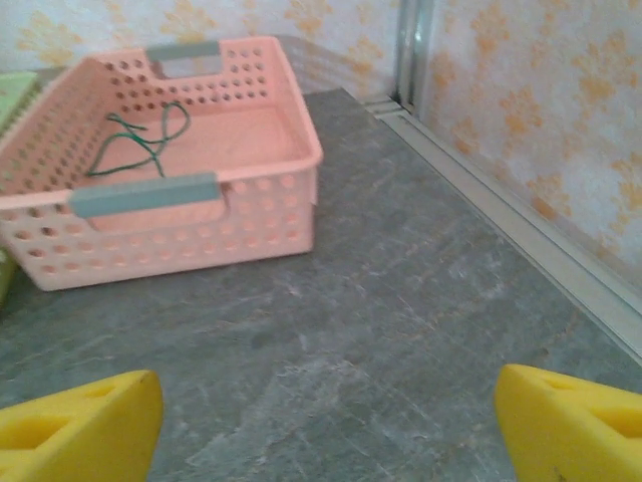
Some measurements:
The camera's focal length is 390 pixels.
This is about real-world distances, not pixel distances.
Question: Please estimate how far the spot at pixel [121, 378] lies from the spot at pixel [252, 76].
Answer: About 43.5 centimeters

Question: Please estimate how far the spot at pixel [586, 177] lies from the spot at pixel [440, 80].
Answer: About 23.8 centimeters

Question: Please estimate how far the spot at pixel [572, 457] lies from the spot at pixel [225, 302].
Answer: About 22.2 centimeters

